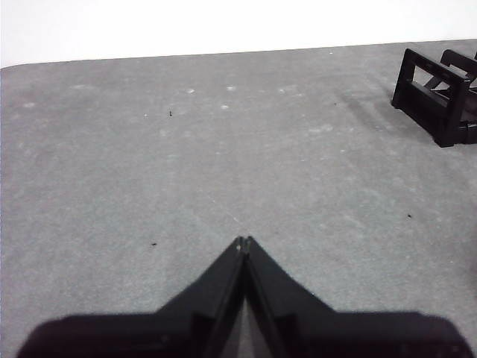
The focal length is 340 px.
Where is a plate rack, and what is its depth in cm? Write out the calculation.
Location: (437, 93)
Edge pixels: (433, 60), (433, 139)
Apparent size = 139 - 60 = 79 px
Actual size ≈ 8.9 cm
Distance = focal length · actual size / apparent size = 340 · 8.9 / 79 = 38.3 cm
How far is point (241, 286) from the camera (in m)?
0.109
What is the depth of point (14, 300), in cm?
23.5
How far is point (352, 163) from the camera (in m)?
0.366
